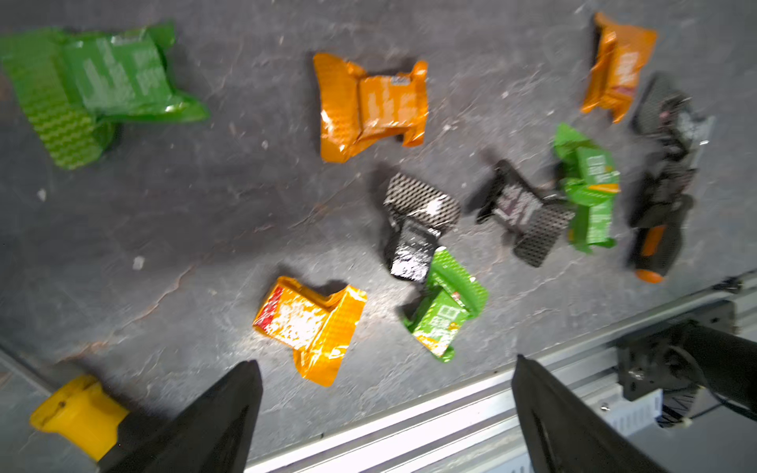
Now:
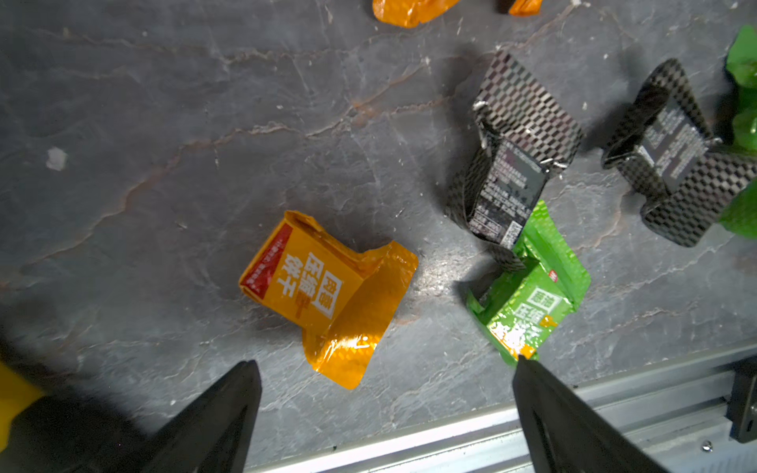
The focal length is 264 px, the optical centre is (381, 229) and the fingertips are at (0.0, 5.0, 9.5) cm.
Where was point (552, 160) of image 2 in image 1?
[444, 223]
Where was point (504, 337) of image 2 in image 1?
[426, 340]
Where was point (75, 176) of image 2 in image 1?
[149, 271]
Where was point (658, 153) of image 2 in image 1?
[509, 211]
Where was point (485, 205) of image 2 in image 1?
[400, 259]
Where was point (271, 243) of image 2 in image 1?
[271, 298]
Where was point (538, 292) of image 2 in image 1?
[444, 307]
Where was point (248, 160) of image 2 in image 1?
[252, 248]
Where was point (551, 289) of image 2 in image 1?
[452, 305]
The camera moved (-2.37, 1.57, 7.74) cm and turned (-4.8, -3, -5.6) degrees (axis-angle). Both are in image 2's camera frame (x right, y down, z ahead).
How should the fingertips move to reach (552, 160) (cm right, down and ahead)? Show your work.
Same point in image 1: (444, 223)
Lens distortion: small
Without the rotation = (444, 223) rotated by (4.8, 3, 5.6) degrees = (460, 208)
Shift in x = 460 - 552 = -92 px
Pixels from centre = 460 - 381 = 79 px
Depth = (focal length * move right - pixels from centre * move ahead) / shift = (264 * (-2.37) - 79 * 7.74) / (-92) = (-625.68 - 611.46) / (-92) = -1237.14 / (-92) = 13.4 cm
Right of the camera ~ 8.6 cm
Down from the camera ~ -3.3 cm
From the fingertips = (right, down, depth) - fingertips = (8.6, -3.3, 13.4) - (0.0, 5.0, 9.5) = (8.6, -8.3, 3.9) cm
Would the fingertips close on that exact spot? no
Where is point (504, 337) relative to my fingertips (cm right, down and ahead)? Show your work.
Same point in image 1: (426, 340)
Lens distortion: small
Without the rotation = (426, 340) rotated by (4.8, 3, 5.6) degrees = (429, 320)
Shift in x = 429 - 504 = -75 px
Pixels from centre = 429 - 381 = 48 px
Depth = (focal length * move right - pixels from centre * move ahead) / shift = (264 * (-2.37) - 48 * 7.74) / (-75) = (-625.68 - 371.52) / (-75) = -997.2 / (-75) = 13.3 cm
Right of the camera ~ 6.1 cm
Down from the camera ~ 5.1 cm
From the fingertips = (right, down, depth) - fingertips = (6.1, 5.1, 13.3) - (0.0, 5.0, 9.5) = (6.1, 0.1, 3.8) cm
Would the fingertips close on that exact spot? no
